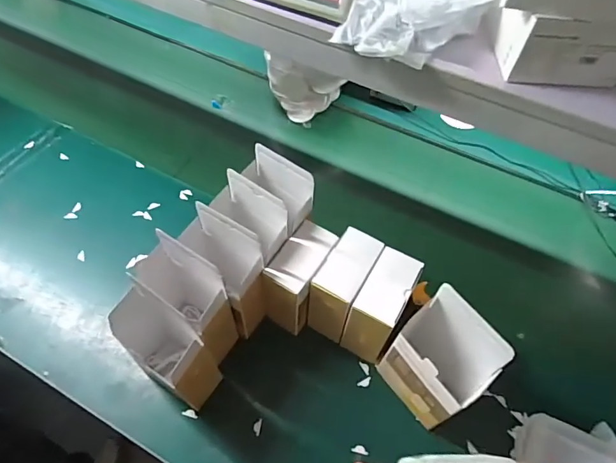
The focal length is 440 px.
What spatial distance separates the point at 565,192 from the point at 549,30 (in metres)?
0.640

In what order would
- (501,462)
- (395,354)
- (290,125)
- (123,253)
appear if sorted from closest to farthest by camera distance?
(501,462) < (395,354) < (123,253) < (290,125)

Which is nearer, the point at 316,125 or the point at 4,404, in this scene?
the point at 316,125

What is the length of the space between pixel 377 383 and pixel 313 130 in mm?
655

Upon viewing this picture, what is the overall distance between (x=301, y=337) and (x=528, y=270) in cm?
54.7

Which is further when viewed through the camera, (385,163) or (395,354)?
(385,163)

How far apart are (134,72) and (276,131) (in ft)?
1.592

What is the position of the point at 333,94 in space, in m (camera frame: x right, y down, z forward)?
(0.063, -0.339, 1.081)

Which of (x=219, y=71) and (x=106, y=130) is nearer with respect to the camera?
(x=106, y=130)

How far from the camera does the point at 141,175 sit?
0.942 m

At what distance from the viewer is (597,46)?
0.416 meters

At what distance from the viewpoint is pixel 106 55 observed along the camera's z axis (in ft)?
4.187

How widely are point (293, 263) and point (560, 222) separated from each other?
657mm

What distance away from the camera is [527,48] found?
424 mm

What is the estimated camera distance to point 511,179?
1.003 meters

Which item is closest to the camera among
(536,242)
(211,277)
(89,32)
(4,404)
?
(211,277)

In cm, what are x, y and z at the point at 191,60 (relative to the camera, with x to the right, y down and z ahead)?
(-32.4, -47.6, 121.0)

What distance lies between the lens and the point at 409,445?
668mm

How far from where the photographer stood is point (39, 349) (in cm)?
73.3

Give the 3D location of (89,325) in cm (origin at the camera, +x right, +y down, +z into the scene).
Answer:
(-38.2, 16.4, 76.5)

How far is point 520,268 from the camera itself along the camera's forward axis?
96.8cm

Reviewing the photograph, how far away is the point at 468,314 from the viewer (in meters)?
0.557

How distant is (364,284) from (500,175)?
1.811 feet
